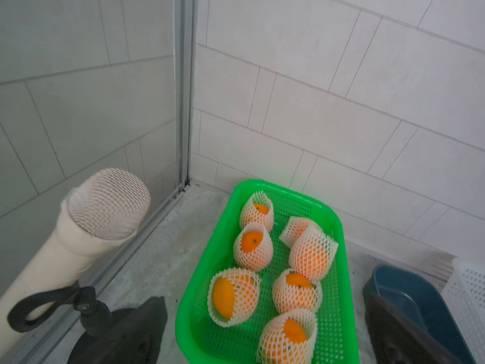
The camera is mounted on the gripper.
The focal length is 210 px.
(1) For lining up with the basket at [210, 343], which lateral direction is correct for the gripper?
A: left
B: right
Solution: A: left
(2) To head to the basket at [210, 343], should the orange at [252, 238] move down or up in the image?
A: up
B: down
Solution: B: down
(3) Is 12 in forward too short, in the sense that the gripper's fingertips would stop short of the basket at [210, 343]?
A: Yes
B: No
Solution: B: No
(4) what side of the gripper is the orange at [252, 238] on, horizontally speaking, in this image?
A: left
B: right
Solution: A: left
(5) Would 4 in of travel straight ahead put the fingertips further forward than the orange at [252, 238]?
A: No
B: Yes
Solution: A: No
